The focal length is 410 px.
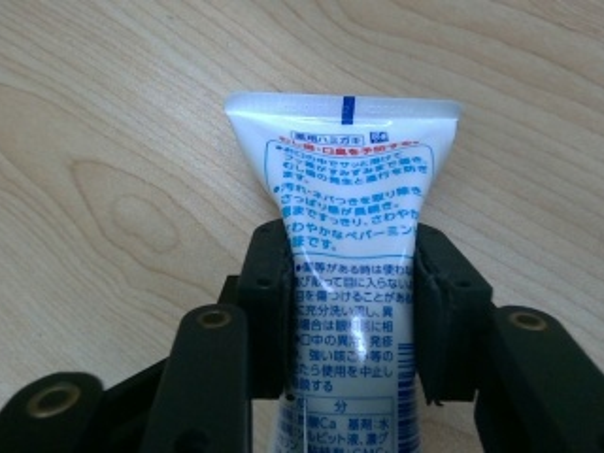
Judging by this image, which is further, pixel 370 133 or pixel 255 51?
pixel 255 51

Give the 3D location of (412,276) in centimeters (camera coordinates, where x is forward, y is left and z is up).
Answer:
(8.6, -2.3, -1.0)

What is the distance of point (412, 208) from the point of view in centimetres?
8.8

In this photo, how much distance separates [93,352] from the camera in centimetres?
12.0

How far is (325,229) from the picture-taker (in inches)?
3.43

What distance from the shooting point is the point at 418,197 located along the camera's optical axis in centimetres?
8.8

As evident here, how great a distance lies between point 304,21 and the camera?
0.137 metres

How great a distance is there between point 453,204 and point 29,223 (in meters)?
0.132

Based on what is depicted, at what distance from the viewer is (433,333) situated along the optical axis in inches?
2.95

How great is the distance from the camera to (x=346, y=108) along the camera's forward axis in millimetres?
94

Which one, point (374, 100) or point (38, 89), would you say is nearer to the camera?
point (374, 100)

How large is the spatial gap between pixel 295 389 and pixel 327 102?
2.48 inches

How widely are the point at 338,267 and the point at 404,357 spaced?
0.87 inches

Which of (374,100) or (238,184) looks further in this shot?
(238,184)

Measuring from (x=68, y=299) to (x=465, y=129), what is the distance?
13.2cm

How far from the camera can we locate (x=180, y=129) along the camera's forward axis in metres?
0.133

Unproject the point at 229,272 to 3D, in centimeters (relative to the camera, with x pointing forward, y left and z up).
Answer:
(12.2, 2.1, -1.4)
